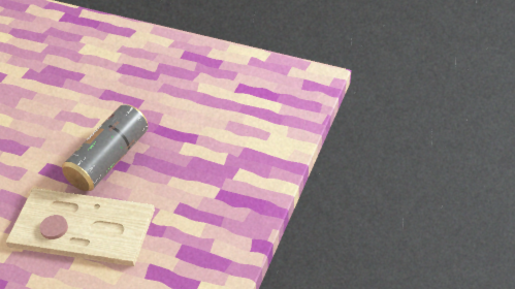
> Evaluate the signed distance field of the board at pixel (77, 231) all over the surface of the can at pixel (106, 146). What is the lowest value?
0.8cm
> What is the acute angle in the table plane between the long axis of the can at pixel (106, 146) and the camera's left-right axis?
60°
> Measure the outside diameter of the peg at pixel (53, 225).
3.5cm
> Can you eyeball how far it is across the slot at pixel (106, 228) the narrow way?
2.3cm
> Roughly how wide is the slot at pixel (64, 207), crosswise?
1.7cm
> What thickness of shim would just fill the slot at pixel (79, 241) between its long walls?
1.1cm
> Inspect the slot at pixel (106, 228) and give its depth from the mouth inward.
0.3cm
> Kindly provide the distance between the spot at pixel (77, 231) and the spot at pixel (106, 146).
12.6cm
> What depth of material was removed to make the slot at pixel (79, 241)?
0.4cm
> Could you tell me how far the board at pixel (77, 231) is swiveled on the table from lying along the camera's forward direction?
77°
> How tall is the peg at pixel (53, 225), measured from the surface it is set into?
0.7cm
